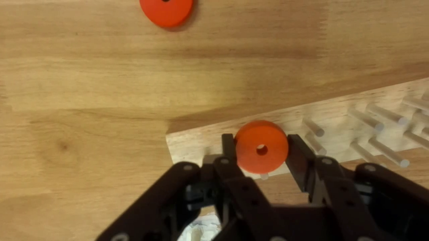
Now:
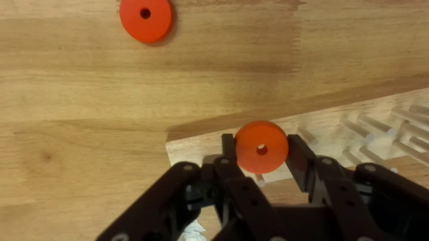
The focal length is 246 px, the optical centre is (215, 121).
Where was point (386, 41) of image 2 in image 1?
[419, 23]
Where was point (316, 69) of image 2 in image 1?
[344, 54]
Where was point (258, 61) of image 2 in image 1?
[281, 46]
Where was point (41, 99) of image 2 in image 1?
[58, 87]
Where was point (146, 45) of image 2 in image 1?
[165, 30]
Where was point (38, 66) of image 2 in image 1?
[55, 53]
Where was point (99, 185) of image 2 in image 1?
[116, 176]
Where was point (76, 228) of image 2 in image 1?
[92, 220]
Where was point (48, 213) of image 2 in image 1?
[65, 204]
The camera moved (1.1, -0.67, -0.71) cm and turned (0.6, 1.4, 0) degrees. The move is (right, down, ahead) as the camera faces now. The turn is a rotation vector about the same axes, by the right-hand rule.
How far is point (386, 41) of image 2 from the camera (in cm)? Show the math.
Match in image 1: (419, 23)
Lens distortion: small
With the camera's turn undone = (419, 23) rotated by (-0.6, -1.4, 0) degrees = (408, 28)
Disparity in x = 408 − 386 = 22 px
Pixels from centre = 408 − 215 = 193 px
Depth = (focal length × move right − pixels from centre × move ahead) / disparity = (246 × 1.1 − 193 × (-0.71)) / 22 = (270.6 − (-137.03)) / 22 = 407.63 / 22 = 18.5 cm
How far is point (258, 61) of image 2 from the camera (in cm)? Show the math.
Match in image 1: (281, 46)
Lens distortion: small
With the camera's turn undone = (281, 46) rotated by (-0.6, -1.4, 0) degrees = (274, 49)
Disparity in x = 274 − 258 = 16 px
Pixels from centre = 274 − 215 = 59 px
Depth = (focal length × move right − pixels from centre × move ahead) / disparity = (246 × 1.1 − 59 × (-0.71)) / 16 = (270.6 − (-41.89)) / 16 = 312.49 / 16 = 19.5 cm
